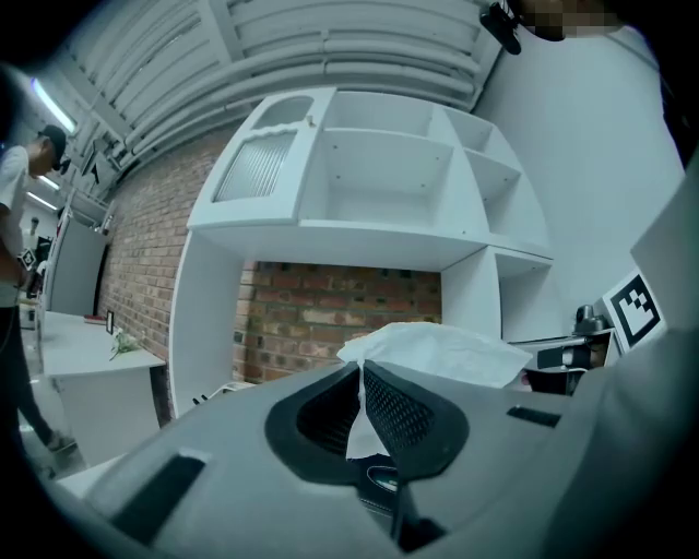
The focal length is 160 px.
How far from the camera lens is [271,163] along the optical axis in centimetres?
32.3

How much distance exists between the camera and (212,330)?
37.3cm

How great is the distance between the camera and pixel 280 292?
0.571 metres

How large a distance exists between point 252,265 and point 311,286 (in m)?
0.263

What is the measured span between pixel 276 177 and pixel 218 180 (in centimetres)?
17.4

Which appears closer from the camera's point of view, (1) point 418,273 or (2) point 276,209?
(2) point 276,209

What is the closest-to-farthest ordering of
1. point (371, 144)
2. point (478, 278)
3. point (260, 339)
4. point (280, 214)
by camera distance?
point (280, 214) → point (478, 278) → point (371, 144) → point (260, 339)

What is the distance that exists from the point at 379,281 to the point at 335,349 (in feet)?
0.926

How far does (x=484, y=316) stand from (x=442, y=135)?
57.5 cm

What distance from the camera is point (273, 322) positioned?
54.9 cm

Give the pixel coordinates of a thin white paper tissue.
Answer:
(435, 352)

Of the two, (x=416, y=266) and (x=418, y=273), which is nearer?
(x=416, y=266)

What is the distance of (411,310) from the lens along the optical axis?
0.557 m

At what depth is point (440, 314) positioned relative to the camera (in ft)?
1.812

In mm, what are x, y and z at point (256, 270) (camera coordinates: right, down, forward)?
(-379, -36, 589)

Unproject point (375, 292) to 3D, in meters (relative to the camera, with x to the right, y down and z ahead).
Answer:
(0.076, 0.044, 0.570)

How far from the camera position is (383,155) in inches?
17.02

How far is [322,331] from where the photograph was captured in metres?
0.543
